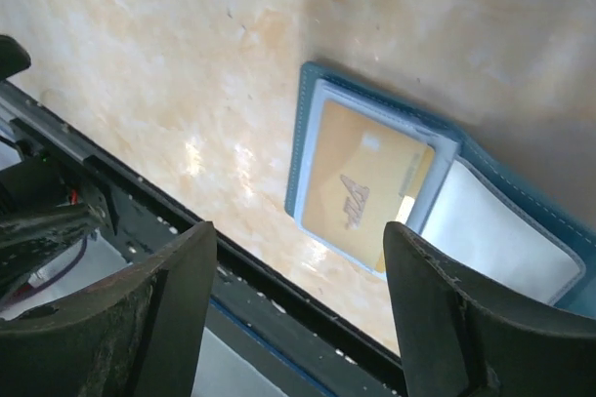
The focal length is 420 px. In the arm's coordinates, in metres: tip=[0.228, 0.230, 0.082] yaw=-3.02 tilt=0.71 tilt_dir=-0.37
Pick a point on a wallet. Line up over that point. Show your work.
Wallet: pixel (389, 165)
Spot straight below the gripper: (379, 162)
Error right in the image ≈ 0.004 m
Error up in the image ≈ 0.000 m
Image right, in the arm's axes = (cos(yaw), sin(yaw)) = (cos(-3.02), sin(-3.02)) = (-0.993, -0.121)
Image up, in the arm's axes = (-sin(yaw), cos(yaw)) = (0.121, -0.993)
Move = error right * image right + error up * image up = 0.004 * (-0.993, -0.121) + 0.000 * (0.121, -0.993) = (-0.004, 0.000) m
Goal = tip + move = (0.228, 0.230) + (-0.004, 0.000) = (0.224, 0.230) m
Distance to move = sqrt((-0.004)^2 + 0.000^2) = 0.004 m
Lined up to begin with (within 0.02 m)? 0.004 < 0.02, so yes
